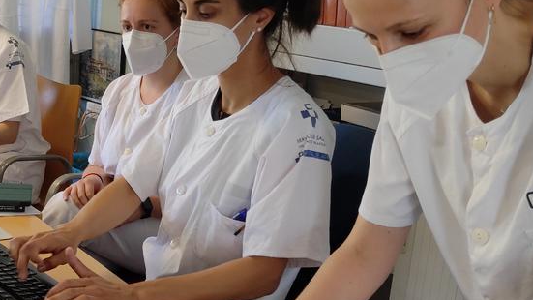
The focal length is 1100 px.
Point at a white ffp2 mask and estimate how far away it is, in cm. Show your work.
Pixel: (434, 67)
Edges: (394, 100), (494, 15)
Apparent size = sqrt((494 - 394)^2 + (100 - 15)^2) = 131 px
Real size ≈ 15.0 cm
Distance = focal length * real size / apparent size = 1100 * 15.0 / 131 = 126.0 cm
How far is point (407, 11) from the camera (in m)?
1.221
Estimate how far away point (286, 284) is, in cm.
167.4
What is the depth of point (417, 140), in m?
1.381
